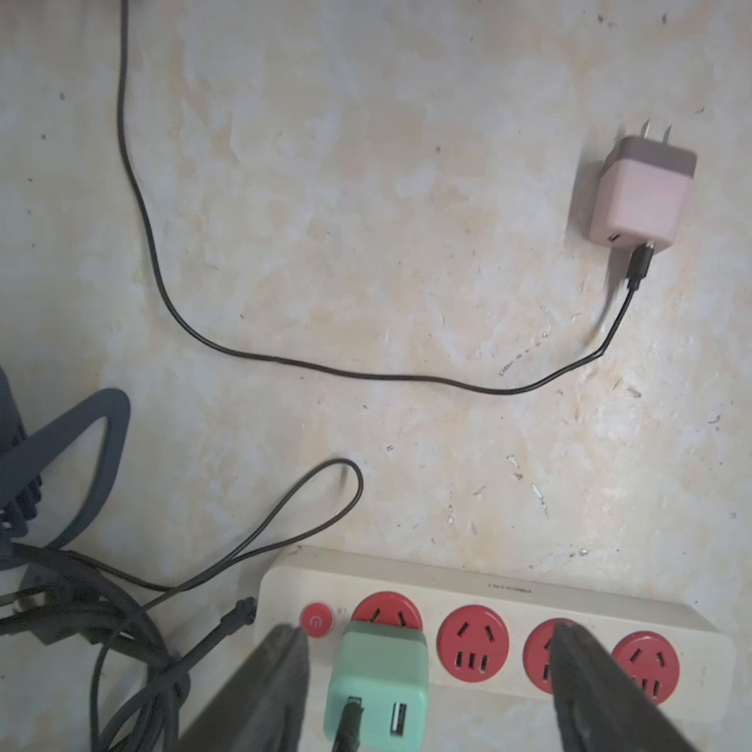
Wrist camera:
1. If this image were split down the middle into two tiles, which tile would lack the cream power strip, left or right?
Left.
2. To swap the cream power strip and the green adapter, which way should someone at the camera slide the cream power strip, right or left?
Left.
